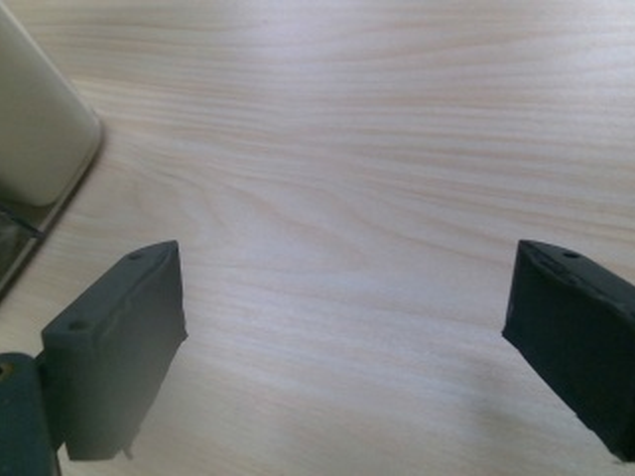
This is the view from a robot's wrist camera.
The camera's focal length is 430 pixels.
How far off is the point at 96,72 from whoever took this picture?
Roughly 26.3 centimeters from the viewpoint.
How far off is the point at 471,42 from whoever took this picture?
Roughly 20.6 centimeters from the viewpoint.
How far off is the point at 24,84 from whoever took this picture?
Roughly 17.4 centimeters from the viewpoint.
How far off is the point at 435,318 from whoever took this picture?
Roughly 14.4 centimeters from the viewpoint.
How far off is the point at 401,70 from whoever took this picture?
Roughly 20.6 centimeters from the viewpoint.
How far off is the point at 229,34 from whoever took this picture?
Roughly 25.1 centimeters from the viewpoint.
